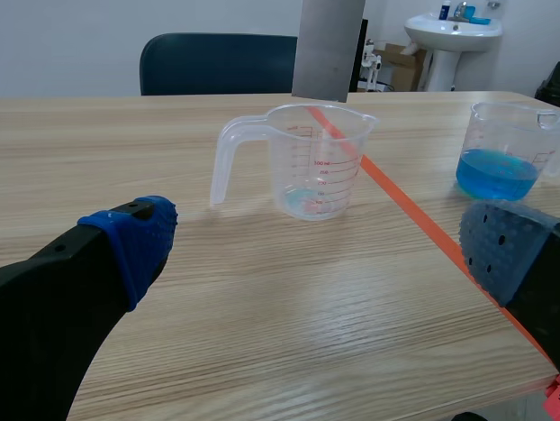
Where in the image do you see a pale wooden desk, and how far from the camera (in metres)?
(264, 339), 0.226 metres

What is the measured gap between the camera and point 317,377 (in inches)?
8.10

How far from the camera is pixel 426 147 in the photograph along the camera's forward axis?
50.4 centimetres

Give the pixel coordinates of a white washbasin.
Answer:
[447,32]

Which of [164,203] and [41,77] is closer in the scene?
[164,203]

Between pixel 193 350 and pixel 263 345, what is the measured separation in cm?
4.3

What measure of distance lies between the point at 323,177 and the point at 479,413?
0.194 metres

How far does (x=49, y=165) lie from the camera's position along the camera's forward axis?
15.69 inches

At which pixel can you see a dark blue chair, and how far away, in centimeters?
[214, 63], 76.7 centimeters

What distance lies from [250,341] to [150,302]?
0.077m

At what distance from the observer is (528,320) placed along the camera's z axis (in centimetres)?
8.5

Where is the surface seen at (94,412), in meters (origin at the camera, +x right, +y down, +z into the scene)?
(-0.097, 0.106, 0.183)

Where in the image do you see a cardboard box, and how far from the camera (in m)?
[404,73], 2.520 m

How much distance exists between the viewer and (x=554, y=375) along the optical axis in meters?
0.214

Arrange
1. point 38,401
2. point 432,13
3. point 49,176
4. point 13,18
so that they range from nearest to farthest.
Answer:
point 38,401
point 49,176
point 13,18
point 432,13

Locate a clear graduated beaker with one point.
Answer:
(314, 162)

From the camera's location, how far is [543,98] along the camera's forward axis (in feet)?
6.826

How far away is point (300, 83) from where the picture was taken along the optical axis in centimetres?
27.6

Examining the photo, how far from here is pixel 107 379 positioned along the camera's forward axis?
0.198 meters

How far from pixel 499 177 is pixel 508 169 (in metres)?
0.011

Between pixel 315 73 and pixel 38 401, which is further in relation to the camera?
pixel 315 73

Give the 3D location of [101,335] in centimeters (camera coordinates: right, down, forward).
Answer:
(-4.1, 2.9, 8.1)
